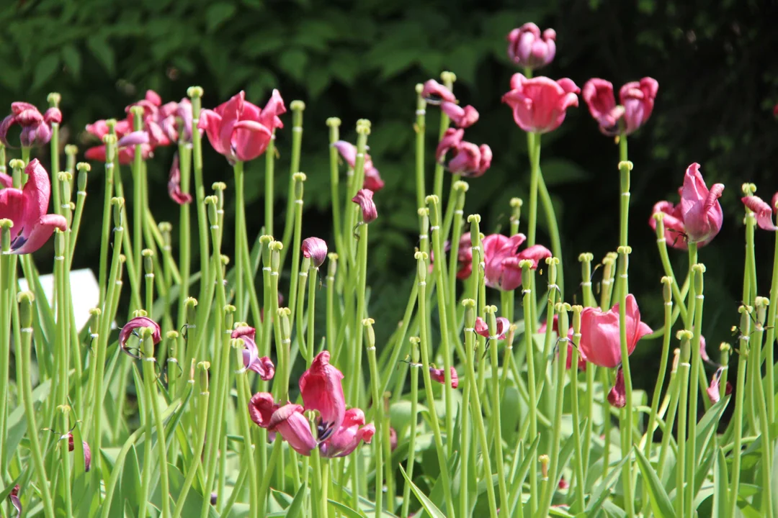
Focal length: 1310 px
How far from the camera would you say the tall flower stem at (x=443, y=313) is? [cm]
It's about 117 cm away.
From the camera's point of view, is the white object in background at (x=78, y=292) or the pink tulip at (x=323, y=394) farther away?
The white object in background is further away.
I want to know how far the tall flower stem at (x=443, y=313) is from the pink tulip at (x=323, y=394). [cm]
That's roughly 15 cm.
